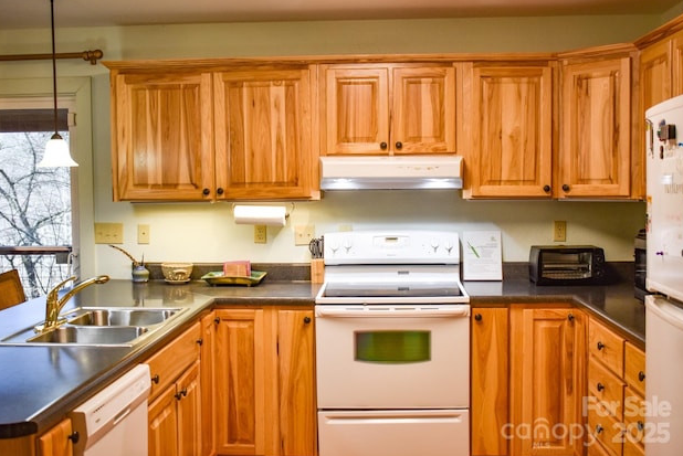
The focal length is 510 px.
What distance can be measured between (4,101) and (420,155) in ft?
8.12

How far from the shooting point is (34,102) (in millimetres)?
3051

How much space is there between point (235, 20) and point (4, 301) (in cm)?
194

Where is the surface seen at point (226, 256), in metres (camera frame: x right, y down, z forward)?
(-0.68, 0.17, 3.00)

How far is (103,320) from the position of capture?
86.0 inches

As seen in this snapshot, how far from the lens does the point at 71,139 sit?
9.93 ft

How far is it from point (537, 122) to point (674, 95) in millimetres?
607

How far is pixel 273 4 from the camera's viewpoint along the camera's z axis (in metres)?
2.69

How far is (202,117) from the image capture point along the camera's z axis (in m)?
2.67

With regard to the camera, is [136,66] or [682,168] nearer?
[682,168]

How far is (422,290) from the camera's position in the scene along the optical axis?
98.4 inches

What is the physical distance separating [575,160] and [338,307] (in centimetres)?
138

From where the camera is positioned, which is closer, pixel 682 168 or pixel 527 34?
pixel 682 168

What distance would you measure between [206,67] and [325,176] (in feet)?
2.82

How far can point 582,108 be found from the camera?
8.28 ft

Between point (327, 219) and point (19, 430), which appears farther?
point (327, 219)

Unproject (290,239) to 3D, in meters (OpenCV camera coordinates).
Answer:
(-0.30, 0.06, 2.97)

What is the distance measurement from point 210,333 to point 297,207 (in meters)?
0.90

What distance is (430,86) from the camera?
2.61 meters

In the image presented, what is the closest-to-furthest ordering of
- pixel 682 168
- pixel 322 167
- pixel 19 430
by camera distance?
pixel 19 430, pixel 682 168, pixel 322 167

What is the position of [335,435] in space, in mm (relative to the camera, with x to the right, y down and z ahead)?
(-29, 980, 2418)

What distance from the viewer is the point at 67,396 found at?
1.24 m

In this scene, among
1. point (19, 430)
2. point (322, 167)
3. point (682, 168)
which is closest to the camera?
point (19, 430)
